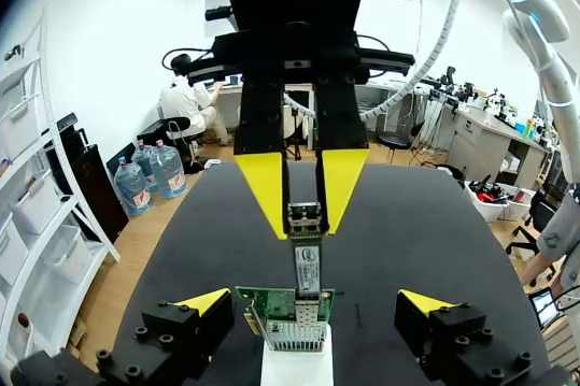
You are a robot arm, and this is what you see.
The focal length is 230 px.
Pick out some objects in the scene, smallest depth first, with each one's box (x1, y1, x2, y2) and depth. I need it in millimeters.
- clear plastic water bottle: [114, 156, 151, 215], 1338 mm
- grey desk cabinet: [447, 110, 544, 188], 1426 mm
- white storage bin: [465, 182, 506, 223], 1435 mm
- clear plastic water bottle: [150, 140, 187, 198], 1503 mm
- clear plastic water bottle: [131, 140, 158, 191], 1514 mm
- black office chair: [161, 117, 204, 174], 1709 mm
- black office chair: [378, 120, 424, 165], 1828 mm

